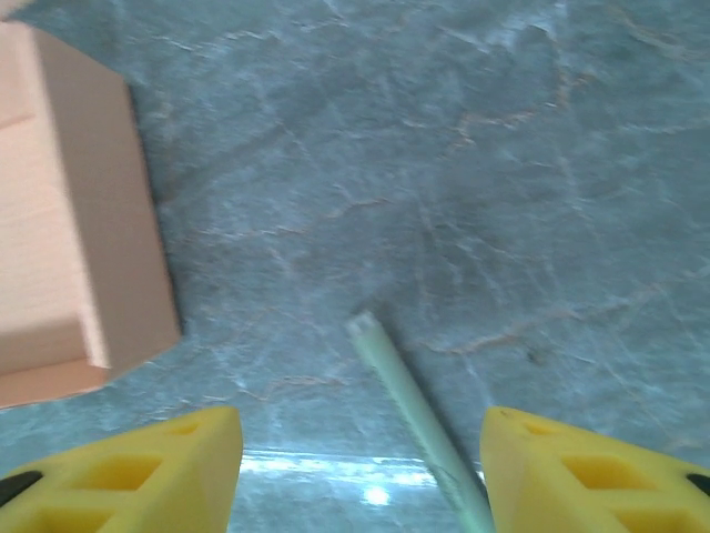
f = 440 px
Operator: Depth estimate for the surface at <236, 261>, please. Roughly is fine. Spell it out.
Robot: six inches
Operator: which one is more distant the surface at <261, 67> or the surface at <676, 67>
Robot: the surface at <261, 67>
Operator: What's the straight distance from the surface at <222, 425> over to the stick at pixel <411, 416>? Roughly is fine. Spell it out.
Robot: three inches
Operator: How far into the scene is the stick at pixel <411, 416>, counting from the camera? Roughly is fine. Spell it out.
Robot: six inches
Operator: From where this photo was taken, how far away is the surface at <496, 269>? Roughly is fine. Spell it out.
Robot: six inches
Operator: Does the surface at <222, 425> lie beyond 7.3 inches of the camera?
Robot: no
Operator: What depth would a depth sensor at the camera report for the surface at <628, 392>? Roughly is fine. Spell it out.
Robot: five inches
